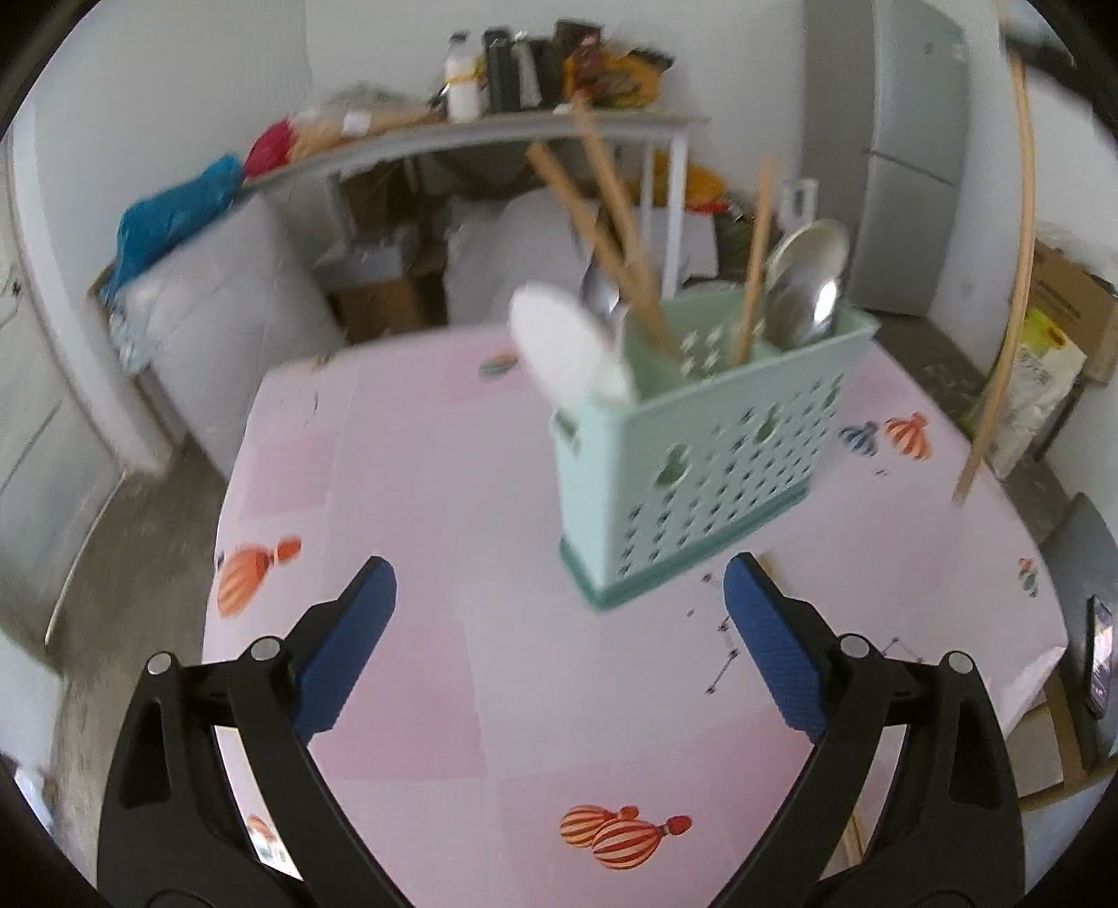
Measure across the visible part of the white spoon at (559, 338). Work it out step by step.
Actual span ≈ 4.4 cm
Edges: (529, 283), (593, 398)
Span in pixels = √((593 − 529)² + (398 − 283)²) = 132 px
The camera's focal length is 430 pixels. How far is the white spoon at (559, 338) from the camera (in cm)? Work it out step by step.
Distance = focal length × actual span / span in pixels = 430 × 4.4 / 132 = 14.3 cm
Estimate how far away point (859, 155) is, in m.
1.14
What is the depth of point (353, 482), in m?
0.31
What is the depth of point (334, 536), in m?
0.27
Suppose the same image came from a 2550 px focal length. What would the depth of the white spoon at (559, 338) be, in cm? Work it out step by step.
Distance = focal length × actual span / span in pixels = 2550 × 4.4 / 132 = 85.0 cm
